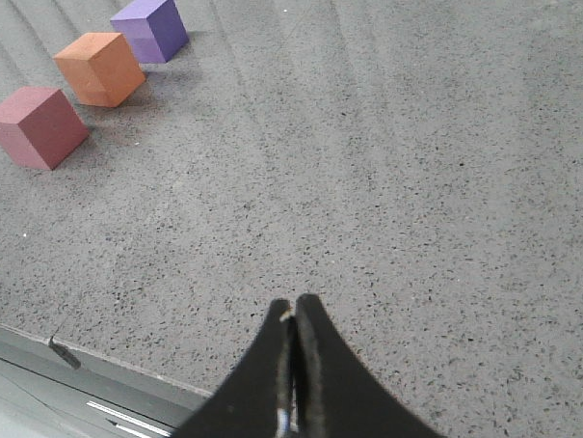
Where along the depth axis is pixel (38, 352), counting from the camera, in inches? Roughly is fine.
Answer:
14
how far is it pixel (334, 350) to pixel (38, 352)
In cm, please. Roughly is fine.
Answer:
34
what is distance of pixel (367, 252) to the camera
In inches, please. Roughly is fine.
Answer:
13
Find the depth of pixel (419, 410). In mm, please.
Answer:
246
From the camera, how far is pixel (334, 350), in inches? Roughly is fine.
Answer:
3
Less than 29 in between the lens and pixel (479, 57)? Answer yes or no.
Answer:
Yes
